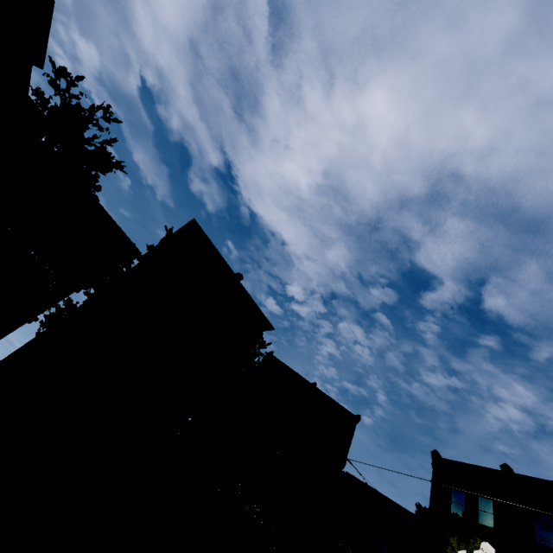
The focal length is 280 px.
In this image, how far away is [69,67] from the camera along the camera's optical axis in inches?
2872

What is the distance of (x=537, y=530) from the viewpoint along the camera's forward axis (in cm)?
1866

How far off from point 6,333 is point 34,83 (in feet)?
297

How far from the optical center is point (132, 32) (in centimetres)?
7831

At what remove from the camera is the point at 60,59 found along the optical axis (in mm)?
71688

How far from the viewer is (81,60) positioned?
74.1 metres

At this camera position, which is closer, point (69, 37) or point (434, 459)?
point (434, 459)

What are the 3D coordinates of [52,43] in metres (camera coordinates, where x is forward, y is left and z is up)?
(70.25, 56.97, 59.16)

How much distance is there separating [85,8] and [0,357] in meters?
89.9

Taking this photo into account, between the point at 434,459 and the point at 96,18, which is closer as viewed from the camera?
the point at 434,459

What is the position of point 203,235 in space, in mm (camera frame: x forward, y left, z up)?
(22031, 5818, 3270)

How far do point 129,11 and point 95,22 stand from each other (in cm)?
980

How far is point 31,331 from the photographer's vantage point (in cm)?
6806

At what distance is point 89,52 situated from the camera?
7462 centimetres

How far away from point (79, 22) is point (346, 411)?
108219 mm

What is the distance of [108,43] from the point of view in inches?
3002

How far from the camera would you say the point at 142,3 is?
77.2m

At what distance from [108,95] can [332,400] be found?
9801 cm

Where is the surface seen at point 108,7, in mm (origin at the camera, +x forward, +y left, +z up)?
(74188, 45092, 72217)

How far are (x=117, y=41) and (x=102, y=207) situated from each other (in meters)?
92.5
